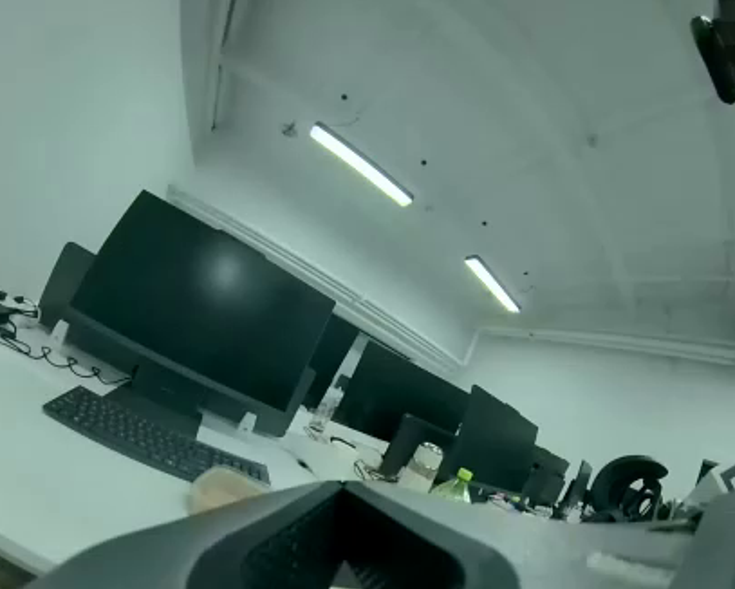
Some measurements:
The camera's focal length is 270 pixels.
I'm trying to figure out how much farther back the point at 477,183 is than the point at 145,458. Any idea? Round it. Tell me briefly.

That's about 242 centimeters.

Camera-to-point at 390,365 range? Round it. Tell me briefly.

The point at 390,365 sits about 111 centimeters away.

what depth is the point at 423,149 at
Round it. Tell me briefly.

About 262 centimeters from the camera.

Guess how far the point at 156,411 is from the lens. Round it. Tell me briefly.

About 45 centimeters.

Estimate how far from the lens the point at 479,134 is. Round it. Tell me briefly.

Somewhere near 226 centimeters.

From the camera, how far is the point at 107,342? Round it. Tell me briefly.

Estimated at 51 centimeters.

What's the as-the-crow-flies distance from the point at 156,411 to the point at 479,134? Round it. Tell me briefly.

Around 286 centimeters, point to point.

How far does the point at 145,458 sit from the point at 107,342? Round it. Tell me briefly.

Just about 41 centimeters.

